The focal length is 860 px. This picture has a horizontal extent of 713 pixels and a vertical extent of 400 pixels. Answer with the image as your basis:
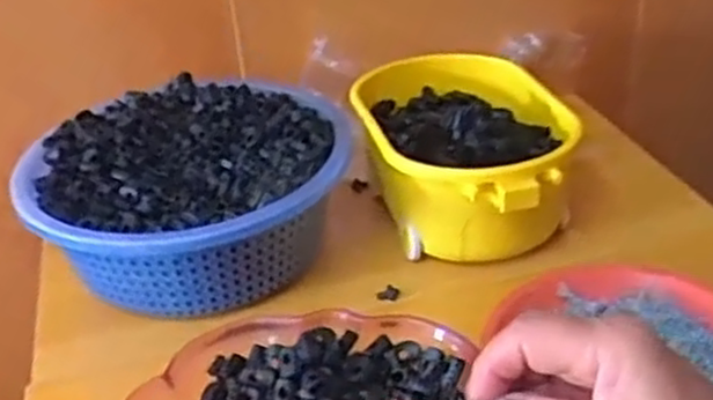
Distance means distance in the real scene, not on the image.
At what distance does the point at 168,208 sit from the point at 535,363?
0.400 metres

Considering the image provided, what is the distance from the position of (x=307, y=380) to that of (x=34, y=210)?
0.841 ft

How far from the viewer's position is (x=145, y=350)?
67.3 cm

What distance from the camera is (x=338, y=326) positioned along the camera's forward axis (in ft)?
1.935

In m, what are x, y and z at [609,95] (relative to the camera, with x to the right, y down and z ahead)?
(0.296, -0.123, 1.020)

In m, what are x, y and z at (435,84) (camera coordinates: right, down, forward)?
(0.077, -0.112, 0.841)

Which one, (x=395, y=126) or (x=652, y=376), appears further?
(x=395, y=126)

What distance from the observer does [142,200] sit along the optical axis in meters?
0.681

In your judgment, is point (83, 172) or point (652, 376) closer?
point (652, 376)

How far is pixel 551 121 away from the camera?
0.737 metres

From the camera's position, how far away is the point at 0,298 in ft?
2.973

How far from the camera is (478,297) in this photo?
685 millimetres

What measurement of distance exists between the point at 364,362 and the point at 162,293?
184mm

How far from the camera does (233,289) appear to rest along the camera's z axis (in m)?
0.672

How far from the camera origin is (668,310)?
2.047 feet

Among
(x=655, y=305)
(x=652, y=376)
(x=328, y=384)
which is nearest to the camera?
(x=652, y=376)

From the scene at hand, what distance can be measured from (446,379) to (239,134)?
0.981 ft

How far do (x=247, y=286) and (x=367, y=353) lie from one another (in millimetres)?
145

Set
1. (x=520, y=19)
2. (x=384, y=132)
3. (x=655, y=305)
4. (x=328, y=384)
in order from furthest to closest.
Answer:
(x=520, y=19), (x=384, y=132), (x=655, y=305), (x=328, y=384)

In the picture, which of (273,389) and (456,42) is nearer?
(273,389)

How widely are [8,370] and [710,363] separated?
71.6 cm

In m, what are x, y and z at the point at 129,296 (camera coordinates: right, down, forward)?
(-0.178, 0.076, 0.673)

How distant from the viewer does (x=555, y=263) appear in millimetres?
710
